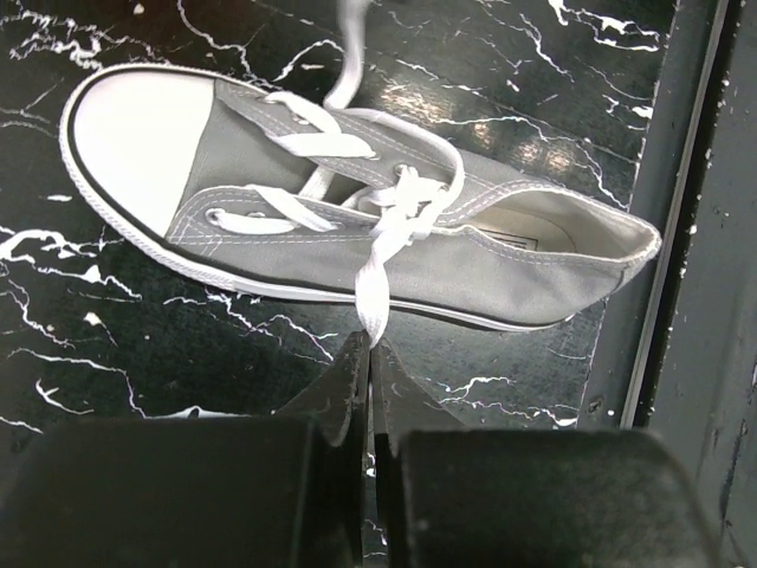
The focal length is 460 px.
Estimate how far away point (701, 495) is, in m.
0.266
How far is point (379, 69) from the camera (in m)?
0.250
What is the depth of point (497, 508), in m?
0.031
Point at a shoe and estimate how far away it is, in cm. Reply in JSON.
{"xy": [253, 189], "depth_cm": 18.2}
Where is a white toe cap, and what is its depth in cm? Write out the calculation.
Pixel: (140, 121)
Endpoints: (113, 198), (156, 70)
Span in the image = √((156 - 113)² + (198 - 70)²) = 135 px
Real span ≈ 5.6 cm
Depth = focal length · real span / span in the image = 460 · 5.6 / 135 = 19.1 cm
